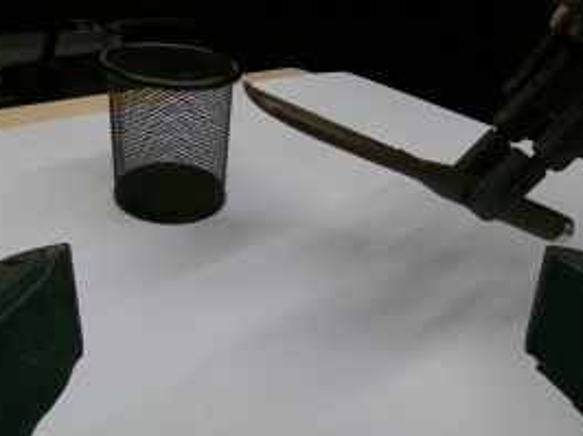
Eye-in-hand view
Input: the cup located at (x=169, y=82), width
(in cm)
Output: 7.4 cm.
Input: Quick check: how far is the cup located at (x=169, y=82) from the long dark brown utensil located at (x=450, y=180), in cm?
Output: 16.6 cm.
Input: Compute the depth of the long dark brown utensil located at (x=450, y=180) in camera coordinates. (in cm)
Output: 25.7 cm.
Input: Report the longest visible dimension of the cup located at (x=169, y=82). (in cm)
Output: 12.5 cm.
